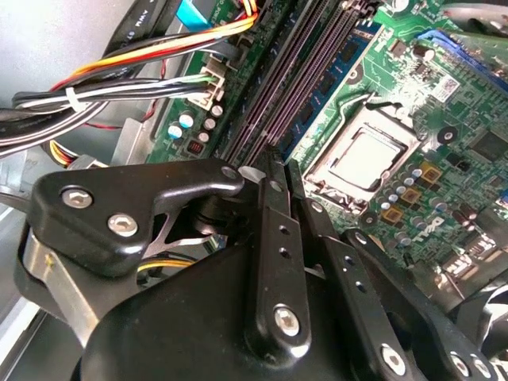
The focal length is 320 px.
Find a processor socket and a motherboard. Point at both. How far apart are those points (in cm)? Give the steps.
Processor socket: at (369, 150), depth ≈ 19.1 cm
Motherboard: at (383, 97), depth ≈ 17.8 cm
Gap in the image plane ≈ 2.9 cm
Depth gap = 19.1 - 17.8 = 1.3 cm
Total distance = √(gap in the image plane² + depth gap²) = √(2.9² + 1.3²) = 3.2 cm
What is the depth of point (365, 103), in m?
0.177
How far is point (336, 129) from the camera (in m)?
0.185
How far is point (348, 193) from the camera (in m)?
0.207
